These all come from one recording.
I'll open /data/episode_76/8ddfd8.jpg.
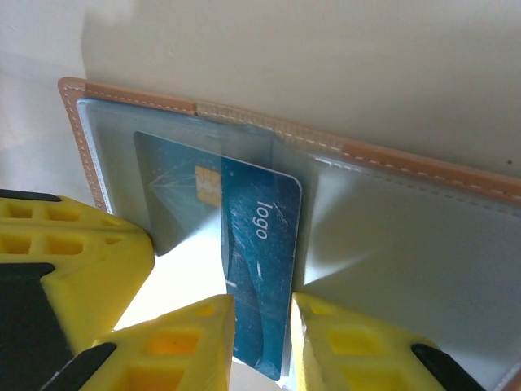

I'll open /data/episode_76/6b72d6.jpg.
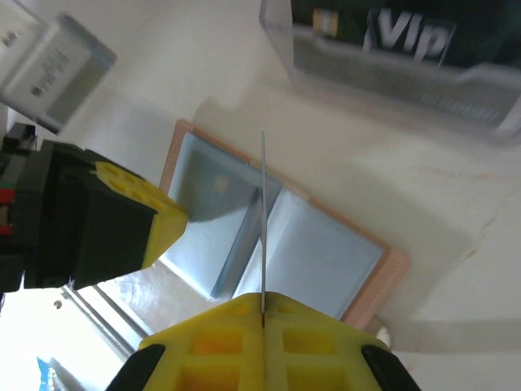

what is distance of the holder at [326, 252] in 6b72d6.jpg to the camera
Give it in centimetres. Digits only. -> 16.8
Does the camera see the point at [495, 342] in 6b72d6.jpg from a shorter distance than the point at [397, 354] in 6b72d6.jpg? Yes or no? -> Yes.
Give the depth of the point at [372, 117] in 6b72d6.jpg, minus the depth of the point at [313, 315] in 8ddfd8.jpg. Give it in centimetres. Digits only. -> 7.7
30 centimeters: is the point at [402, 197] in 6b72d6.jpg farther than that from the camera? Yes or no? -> No.
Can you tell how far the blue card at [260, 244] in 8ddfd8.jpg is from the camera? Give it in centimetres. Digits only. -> 9.1
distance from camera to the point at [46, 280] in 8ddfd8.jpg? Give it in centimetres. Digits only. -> 8.0
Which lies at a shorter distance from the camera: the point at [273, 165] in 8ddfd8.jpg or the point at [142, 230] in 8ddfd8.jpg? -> point at [273, 165] in 8ddfd8.jpg
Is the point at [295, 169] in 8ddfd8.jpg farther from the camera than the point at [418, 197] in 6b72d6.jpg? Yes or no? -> No.
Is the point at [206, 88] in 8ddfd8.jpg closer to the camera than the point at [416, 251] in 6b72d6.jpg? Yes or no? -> Yes.
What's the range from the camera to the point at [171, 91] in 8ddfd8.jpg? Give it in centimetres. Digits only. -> 9.2
